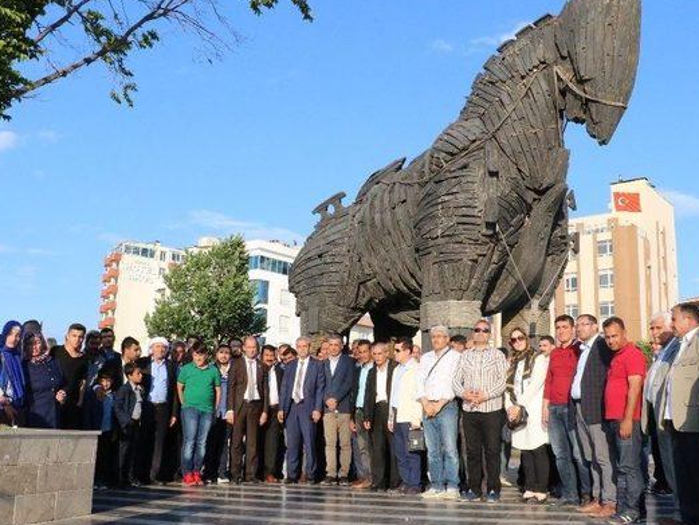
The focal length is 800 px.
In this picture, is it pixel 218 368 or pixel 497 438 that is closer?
pixel 497 438

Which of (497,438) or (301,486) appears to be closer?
(497,438)

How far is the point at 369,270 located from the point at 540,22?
12.8ft

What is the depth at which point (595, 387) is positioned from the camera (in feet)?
24.1

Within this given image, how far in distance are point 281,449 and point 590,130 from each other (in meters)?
6.07

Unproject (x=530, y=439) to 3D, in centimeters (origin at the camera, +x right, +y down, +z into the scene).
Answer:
(192, 187, 841)

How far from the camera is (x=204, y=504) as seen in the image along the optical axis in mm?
8092

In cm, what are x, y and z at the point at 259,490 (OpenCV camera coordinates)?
(-106, 269, 947)

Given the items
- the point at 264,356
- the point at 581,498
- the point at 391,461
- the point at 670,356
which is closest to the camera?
the point at 670,356

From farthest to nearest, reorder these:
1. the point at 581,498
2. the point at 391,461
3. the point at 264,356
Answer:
the point at 264,356 → the point at 391,461 → the point at 581,498

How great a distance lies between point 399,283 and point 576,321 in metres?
3.18

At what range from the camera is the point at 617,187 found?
65213 millimetres

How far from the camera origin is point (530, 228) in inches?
378

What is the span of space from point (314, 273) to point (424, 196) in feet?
8.64

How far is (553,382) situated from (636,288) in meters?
55.6

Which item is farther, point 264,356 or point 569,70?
point 264,356

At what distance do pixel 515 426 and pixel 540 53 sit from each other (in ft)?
14.1

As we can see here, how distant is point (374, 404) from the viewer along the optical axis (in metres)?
9.98

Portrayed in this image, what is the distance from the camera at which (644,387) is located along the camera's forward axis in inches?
295

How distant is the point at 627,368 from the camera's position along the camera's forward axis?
6.90 metres

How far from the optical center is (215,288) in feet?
117

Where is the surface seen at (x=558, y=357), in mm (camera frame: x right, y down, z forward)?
(2141, 975, 8125)

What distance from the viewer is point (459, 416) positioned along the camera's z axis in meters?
8.94
